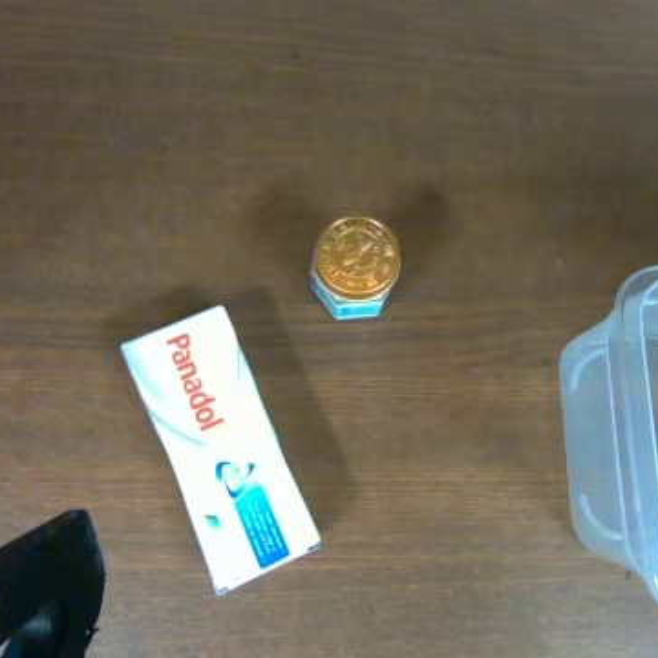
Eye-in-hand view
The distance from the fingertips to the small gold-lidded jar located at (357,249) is 7.5 inches.
